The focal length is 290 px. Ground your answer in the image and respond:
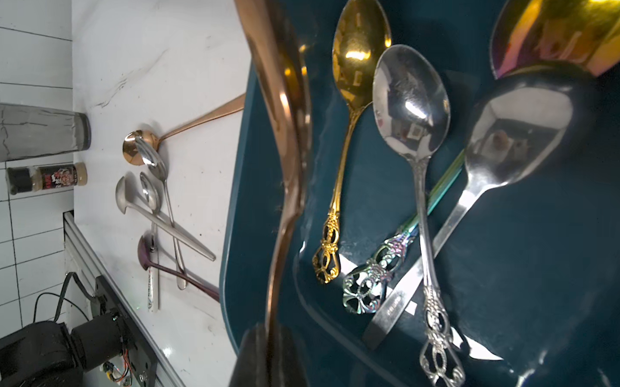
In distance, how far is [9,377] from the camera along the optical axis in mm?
273

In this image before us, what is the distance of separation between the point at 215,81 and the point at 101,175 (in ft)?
1.04

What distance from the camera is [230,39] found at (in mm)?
227

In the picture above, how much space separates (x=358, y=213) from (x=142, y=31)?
1.014 feet

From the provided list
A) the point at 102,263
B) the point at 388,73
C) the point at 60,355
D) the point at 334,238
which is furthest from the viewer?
the point at 102,263

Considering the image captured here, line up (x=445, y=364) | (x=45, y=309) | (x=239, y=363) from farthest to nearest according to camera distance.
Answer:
1. (x=45, y=309)
2. (x=445, y=364)
3. (x=239, y=363)

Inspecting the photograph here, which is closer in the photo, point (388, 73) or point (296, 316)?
point (388, 73)

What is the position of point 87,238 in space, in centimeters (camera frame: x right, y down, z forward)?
(-42.4, 8.1, 49.9)

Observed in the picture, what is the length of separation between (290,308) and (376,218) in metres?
0.09

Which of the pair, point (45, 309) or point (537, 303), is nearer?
point (537, 303)

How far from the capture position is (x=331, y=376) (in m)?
0.18

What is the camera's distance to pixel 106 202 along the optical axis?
422 mm

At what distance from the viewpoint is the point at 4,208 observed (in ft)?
1.52

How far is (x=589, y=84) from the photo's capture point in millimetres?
116

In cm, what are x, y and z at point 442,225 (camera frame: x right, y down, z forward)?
(6.6, 1.5, 16.1)

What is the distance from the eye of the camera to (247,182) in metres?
0.15

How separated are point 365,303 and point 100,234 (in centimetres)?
47.5

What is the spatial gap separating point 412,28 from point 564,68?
65 mm

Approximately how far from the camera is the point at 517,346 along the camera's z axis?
0.503ft

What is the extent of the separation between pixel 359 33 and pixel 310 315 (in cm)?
16.9

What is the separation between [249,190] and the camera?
0.16 metres

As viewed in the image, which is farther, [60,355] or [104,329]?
[104,329]

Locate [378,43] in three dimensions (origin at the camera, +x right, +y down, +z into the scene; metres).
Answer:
(0.033, -0.070, 0.146)
